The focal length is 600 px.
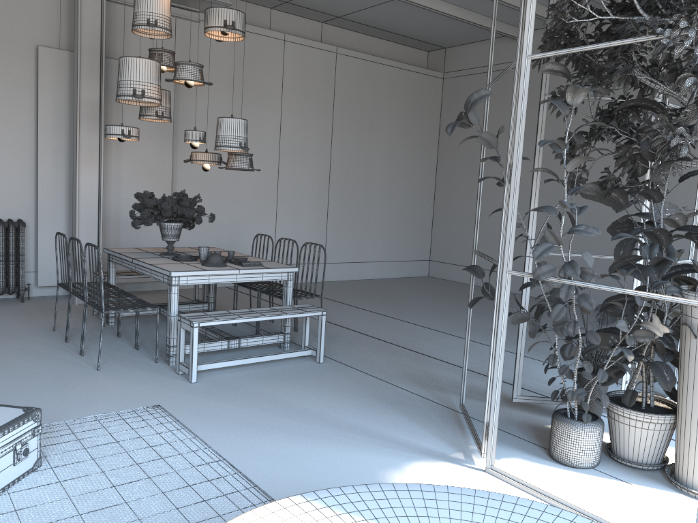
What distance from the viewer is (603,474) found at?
11.3 feet

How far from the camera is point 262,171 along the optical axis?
30.4 ft

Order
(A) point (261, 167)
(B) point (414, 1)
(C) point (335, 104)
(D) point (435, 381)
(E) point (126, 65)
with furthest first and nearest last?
(C) point (335, 104), (A) point (261, 167), (B) point (414, 1), (E) point (126, 65), (D) point (435, 381)

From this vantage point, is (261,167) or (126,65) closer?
(126,65)

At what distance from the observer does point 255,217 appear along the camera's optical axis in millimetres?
9279

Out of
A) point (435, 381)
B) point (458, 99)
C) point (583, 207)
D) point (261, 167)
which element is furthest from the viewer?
point (458, 99)

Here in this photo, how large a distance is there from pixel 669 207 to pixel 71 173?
6546 millimetres

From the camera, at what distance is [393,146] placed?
35.5 feet

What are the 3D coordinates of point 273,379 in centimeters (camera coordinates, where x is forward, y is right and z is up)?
(479, -60, -94)

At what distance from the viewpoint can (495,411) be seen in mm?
3328

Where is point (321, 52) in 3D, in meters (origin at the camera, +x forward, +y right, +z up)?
(9.65, -0.44, 3.34)

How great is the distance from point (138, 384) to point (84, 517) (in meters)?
1.87

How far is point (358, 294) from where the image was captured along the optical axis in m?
9.13

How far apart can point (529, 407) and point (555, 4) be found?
9.20ft

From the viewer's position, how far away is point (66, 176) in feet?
24.3

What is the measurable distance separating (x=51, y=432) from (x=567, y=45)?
392 centimetres

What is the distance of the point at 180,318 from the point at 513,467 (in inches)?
106

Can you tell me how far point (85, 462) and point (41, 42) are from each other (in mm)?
5885

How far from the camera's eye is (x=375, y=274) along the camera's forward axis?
35.9 ft

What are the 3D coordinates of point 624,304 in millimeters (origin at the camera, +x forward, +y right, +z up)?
(3499, 1592, -247)

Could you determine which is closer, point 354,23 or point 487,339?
point 487,339

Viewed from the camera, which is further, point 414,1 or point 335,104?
point 335,104

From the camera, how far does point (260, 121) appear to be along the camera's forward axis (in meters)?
9.12
